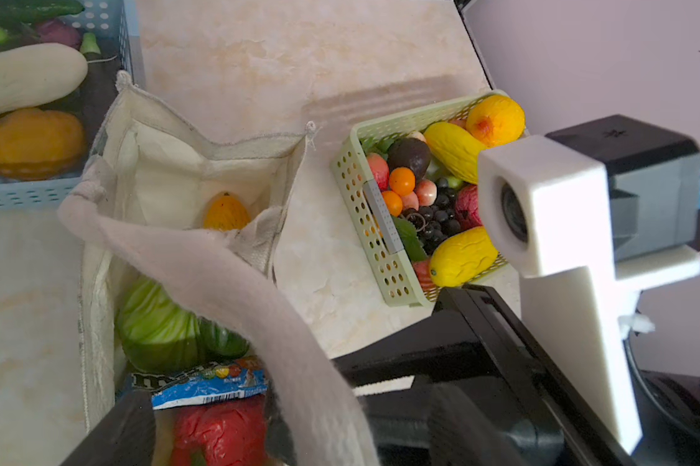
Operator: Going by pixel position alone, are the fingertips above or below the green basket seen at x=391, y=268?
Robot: Below.
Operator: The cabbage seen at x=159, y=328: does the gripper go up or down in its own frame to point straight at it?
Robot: Down.
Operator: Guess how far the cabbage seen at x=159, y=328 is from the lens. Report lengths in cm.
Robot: 34.4 cm.
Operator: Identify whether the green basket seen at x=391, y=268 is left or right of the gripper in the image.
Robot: Right.
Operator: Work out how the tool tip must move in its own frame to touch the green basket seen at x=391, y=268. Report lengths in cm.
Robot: 12.3 cm right, 21.4 cm down, 32.2 cm forward.
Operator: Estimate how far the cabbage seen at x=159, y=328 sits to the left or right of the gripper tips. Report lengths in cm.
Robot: 10.3 cm left.
